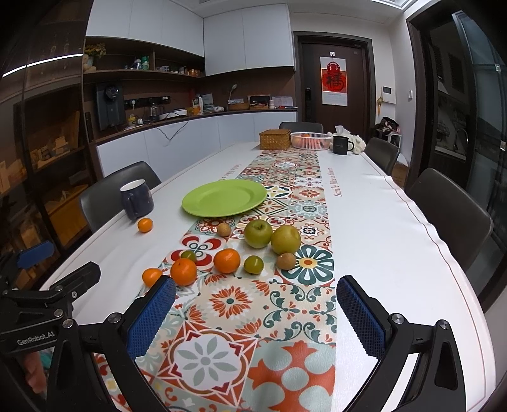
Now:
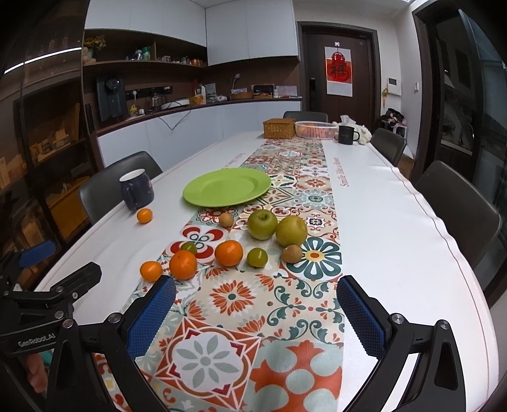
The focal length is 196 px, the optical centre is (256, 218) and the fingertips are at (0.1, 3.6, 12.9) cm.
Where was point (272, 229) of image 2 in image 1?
[267, 238]
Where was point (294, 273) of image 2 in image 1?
[288, 279]
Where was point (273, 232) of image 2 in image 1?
[269, 241]
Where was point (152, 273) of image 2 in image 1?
[153, 278]
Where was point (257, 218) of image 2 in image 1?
[253, 228]
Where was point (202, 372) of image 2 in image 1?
[202, 371]
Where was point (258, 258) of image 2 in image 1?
[254, 265]
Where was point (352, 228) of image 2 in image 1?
[346, 235]
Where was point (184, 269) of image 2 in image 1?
[184, 276]
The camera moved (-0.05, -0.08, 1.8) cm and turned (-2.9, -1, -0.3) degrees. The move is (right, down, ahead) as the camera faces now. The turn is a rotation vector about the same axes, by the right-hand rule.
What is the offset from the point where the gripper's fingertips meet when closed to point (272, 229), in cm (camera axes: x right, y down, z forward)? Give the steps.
Match in image 1: (267, 238)
Lens distortion: small
With the camera's turn undone = (267, 238) rotated by (2.9, 1, 0.3) degrees = (270, 228)
Disparity in x = 270 − 272 = -2 px, too small to triangulate
Depth by eye ≈ 29.9 cm
Right of the camera = (x − centre x) × depth ÷ focal length = (272 − 256) × 29.9 ÷ 196 = 2.4 cm
Down from the camera = (y − centre y) × depth ÷ focal length = (229 − 218) × 29.9 ÷ 196 = 1.7 cm
Offset = (right, down, depth) − fingertips = (2.4, 1.7, 29.9) − (0.1, 3.6, 12.9) = (2.3, -1.9, 17.0) cm
Is that point where the fingertips would close? no
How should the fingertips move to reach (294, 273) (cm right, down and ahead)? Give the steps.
Match in image 1: (288, 279)
Lens distortion: small
With the camera's turn undone = (288, 279) rotated by (2.9, 1, 0.3) degrees = (291, 269)
Disparity in y = 269 − 273 = -4 px, too small to triangulate
Depth by eye ≈ 25.8 cm
Right of the camera ≈ 5.2 cm
Down from the camera ≈ 7.6 cm
Offset = (right, down, depth) − fingertips = (5.2, 7.6, 25.8) − (0.1, 3.6, 12.9) = (5.1, 4.0, 12.9) cm
Is that point where the fingertips would close? no
